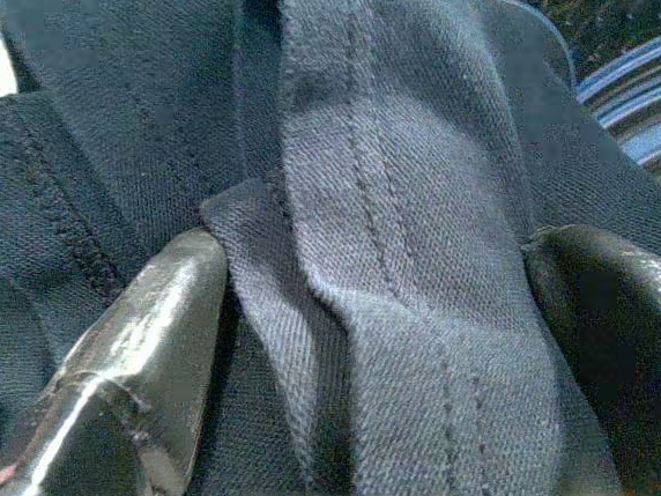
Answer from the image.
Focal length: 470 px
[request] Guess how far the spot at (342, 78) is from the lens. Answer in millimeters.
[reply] 85 mm
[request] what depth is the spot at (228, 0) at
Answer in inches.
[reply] 4.2 in
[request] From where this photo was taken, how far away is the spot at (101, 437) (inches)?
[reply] 2.2 in
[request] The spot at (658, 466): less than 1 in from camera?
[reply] No
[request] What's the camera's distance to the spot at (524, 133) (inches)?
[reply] 4.6 in
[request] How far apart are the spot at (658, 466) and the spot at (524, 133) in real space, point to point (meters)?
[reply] 0.077 m
